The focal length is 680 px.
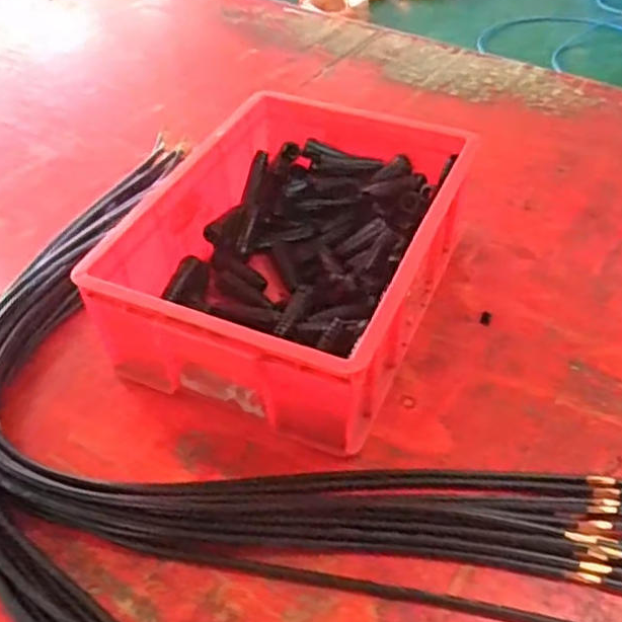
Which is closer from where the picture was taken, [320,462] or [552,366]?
[320,462]

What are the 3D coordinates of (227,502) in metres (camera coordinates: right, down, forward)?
(-0.078, 0.179, 0.636)

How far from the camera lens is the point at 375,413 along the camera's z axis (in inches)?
27.48

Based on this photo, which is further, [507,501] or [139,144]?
[139,144]

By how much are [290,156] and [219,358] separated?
14.28 inches

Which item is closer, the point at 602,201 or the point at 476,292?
the point at 476,292

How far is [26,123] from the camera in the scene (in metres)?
1.089

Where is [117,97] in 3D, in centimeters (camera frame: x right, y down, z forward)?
(-32.1, -35.3, 113.5)

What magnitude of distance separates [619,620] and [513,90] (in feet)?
2.836

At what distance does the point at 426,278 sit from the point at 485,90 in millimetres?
505

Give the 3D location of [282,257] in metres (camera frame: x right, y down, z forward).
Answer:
(-0.036, -0.067, 0.857)

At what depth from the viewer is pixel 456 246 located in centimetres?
88.2

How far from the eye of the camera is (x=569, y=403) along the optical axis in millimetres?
718

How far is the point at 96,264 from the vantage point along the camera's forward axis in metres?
0.665

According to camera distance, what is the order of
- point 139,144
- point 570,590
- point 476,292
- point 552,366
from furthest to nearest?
point 139,144
point 476,292
point 552,366
point 570,590

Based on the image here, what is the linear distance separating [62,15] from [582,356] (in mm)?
1252

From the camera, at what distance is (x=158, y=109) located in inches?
44.35

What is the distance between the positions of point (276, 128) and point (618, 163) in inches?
21.55

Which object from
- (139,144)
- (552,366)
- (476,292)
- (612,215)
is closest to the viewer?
(552,366)

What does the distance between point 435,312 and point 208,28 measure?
2.786 ft

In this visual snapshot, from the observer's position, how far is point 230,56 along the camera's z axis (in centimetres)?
125.5

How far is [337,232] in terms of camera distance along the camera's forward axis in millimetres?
823

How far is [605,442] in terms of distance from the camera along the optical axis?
2.252 feet
